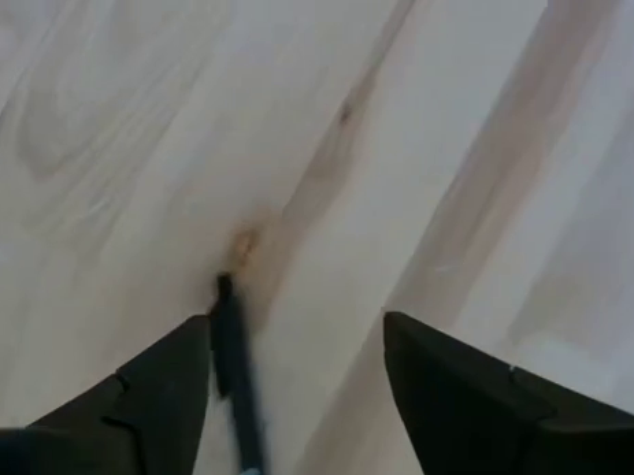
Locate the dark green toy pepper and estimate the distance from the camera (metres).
This photo doesn't show any dark green toy pepper.

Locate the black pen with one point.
237,383

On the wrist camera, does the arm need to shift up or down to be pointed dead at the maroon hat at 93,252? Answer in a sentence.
I'd need a view that shows the maroon hat, and this one doesn't.

